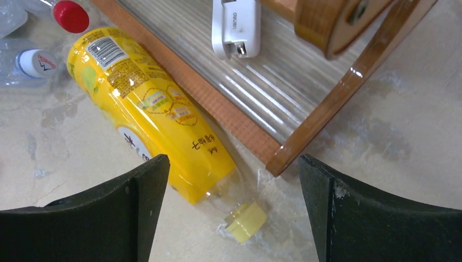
Is the yellow bottle too wide for the robot's fingers, which open to 0.03 m?
[1] No [2] Yes
2
Which way must the yellow bottle move to be centred horizontally in the photo, right or left?
[1] left [2] right
2
Please say which way the red cap at (70,13) must be moved horizontally for it to be centred in this photo.
[1] right [2] left
1
To put the red cap at (70,13) at the yellow bottle, which way in the frame must it move? Choose up or down.
[1] down [2] up
1
